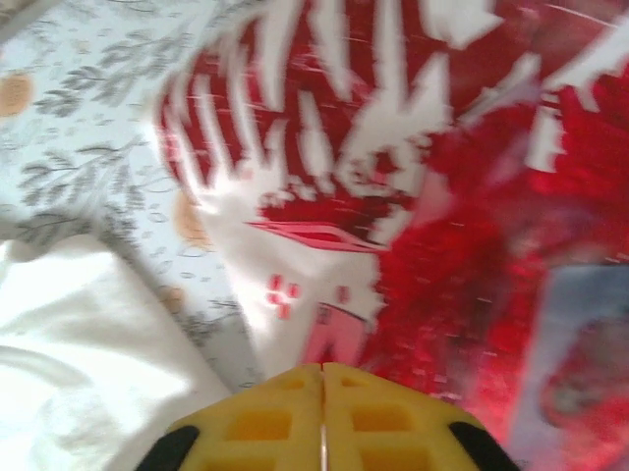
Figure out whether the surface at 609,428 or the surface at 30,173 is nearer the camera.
surface at 609,428
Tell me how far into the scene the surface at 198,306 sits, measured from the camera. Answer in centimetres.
20.2
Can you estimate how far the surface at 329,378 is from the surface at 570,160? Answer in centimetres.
8.0
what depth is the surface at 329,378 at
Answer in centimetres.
8.1
